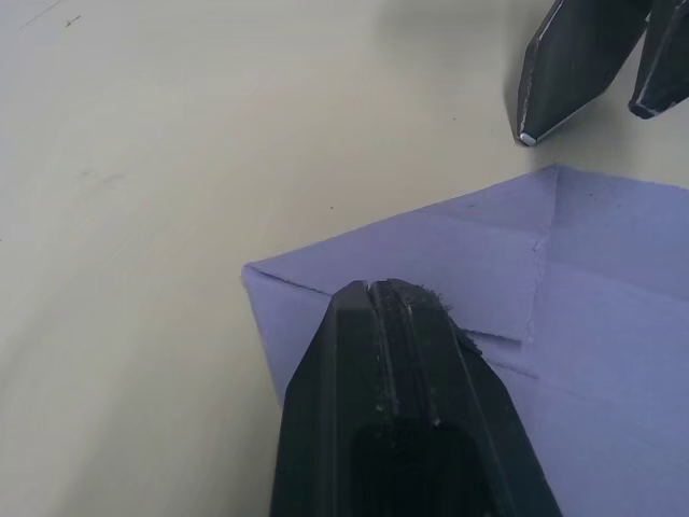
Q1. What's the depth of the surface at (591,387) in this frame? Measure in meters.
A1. approximately 0.083 m

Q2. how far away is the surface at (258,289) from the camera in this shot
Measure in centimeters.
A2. approximately 10.3 cm

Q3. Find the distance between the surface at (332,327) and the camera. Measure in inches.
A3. approximately 2.7 in

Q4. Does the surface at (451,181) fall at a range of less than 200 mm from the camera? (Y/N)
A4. Y

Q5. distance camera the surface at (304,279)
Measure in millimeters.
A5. approximately 101 mm

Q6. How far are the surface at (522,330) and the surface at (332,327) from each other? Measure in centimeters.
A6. approximately 4.5 cm

